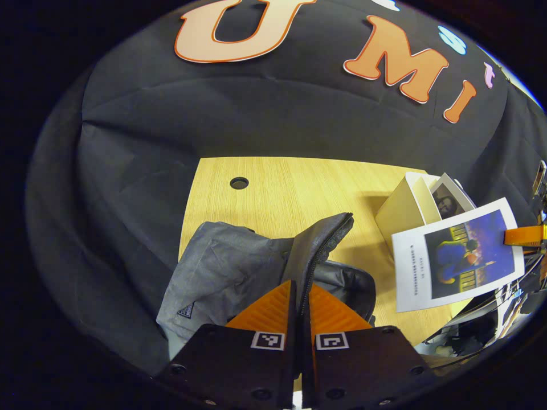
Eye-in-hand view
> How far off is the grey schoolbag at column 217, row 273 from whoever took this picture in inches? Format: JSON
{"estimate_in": 12.9}
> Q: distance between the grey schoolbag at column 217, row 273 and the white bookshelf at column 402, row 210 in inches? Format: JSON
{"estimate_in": 19.0}
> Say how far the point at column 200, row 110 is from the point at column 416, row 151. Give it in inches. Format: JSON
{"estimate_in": 37.0}
